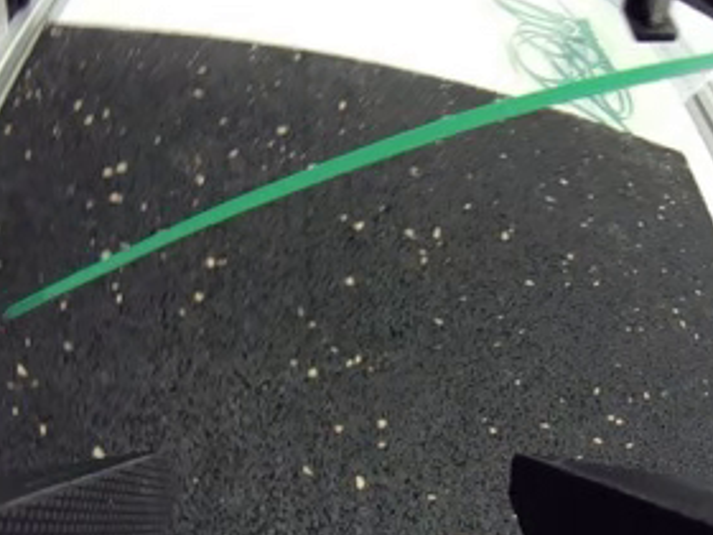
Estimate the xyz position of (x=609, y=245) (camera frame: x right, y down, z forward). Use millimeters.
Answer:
(188, -19, 402)

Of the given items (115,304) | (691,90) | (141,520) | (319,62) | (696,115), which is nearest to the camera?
(141,520)

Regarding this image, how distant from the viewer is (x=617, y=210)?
428 millimetres

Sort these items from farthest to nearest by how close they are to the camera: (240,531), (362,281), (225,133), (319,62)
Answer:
(319,62) > (225,133) > (362,281) > (240,531)

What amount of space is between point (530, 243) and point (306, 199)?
0.152 metres

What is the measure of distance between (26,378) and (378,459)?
177 mm

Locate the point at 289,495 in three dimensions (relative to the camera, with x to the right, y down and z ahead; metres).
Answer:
(-0.031, 0.104, 0.250)

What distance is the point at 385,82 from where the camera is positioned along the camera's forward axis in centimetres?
42.6

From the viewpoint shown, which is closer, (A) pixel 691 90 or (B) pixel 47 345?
(B) pixel 47 345

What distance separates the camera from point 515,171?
414 mm

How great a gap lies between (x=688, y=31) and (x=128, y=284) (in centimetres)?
49.5

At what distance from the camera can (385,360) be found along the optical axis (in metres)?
0.301

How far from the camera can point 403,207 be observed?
0.362m

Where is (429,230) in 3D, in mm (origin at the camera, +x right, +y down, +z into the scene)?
(45, -23, 357)

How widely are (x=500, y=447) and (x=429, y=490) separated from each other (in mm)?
49

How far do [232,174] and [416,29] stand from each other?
0.270 meters

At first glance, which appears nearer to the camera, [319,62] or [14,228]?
[14,228]

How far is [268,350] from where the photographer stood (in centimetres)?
28.6

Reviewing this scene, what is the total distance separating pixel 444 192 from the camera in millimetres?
380

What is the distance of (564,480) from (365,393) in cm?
21.2

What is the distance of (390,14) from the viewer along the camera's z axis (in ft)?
1.681

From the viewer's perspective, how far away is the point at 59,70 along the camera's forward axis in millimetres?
351

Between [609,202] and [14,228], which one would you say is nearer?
[14,228]
